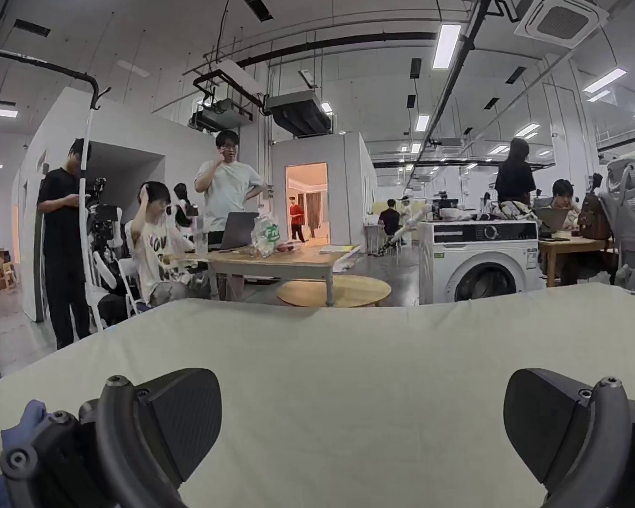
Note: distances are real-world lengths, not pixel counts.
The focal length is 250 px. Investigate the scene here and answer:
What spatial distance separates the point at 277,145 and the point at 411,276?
478.7 cm

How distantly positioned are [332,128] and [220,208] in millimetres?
5247

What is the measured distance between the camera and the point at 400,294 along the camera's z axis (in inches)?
119.04

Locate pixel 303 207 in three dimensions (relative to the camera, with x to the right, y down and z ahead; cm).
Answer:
(-38.6, -123.8, 675.8)

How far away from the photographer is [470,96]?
6122 millimetres

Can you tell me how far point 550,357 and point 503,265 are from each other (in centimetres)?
81.3

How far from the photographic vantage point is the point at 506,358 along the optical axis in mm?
403

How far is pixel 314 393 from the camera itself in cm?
41.8

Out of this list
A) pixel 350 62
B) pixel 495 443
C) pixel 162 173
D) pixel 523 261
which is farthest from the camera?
pixel 350 62

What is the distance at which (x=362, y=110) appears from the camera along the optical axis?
23.462 feet

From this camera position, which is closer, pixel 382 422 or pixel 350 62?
pixel 382 422

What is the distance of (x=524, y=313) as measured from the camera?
0.586 m

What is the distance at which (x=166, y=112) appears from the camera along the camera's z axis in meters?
4.900

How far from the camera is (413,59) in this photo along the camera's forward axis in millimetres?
4973

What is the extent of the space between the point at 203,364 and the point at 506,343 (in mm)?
714

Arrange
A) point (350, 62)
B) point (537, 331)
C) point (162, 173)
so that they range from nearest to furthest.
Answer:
point (537, 331)
point (162, 173)
point (350, 62)

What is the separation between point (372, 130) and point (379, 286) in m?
7.085

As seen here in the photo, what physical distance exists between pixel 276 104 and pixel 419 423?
555.9cm

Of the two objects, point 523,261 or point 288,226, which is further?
point 288,226

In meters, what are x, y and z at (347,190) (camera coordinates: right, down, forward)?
(0.715, -1.563, 6.013)

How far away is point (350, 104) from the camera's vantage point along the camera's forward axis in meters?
7.127

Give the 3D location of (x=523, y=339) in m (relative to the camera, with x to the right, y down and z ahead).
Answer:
(0.494, 0.218, 0.454)

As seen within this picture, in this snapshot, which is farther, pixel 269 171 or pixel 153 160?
pixel 269 171
